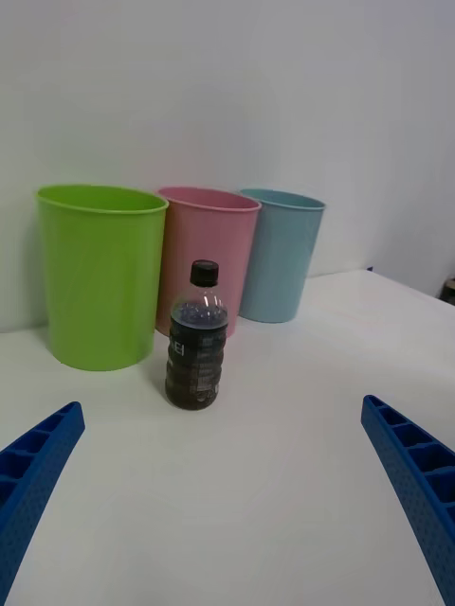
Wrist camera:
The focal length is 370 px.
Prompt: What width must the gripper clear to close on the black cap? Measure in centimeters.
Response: About 2.9 centimetres.

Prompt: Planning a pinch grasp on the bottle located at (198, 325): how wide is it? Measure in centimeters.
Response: About 6.5 centimetres.

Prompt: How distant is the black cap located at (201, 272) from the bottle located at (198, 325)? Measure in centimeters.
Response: About 5.9 centimetres.

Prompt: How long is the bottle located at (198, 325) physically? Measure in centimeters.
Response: About 18.7 centimetres.

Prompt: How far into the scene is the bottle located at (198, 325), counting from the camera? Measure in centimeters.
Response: About 41.1 centimetres.

